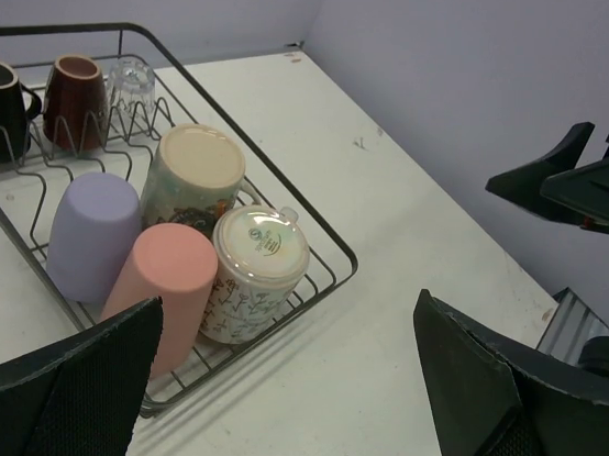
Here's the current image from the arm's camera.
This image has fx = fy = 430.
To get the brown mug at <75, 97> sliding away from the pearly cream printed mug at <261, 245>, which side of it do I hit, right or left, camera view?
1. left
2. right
2
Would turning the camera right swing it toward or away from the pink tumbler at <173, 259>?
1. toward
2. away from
2
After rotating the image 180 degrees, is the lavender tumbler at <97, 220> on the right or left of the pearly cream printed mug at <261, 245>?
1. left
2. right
2
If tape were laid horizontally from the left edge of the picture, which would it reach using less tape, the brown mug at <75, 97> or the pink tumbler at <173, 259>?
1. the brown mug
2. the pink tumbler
1
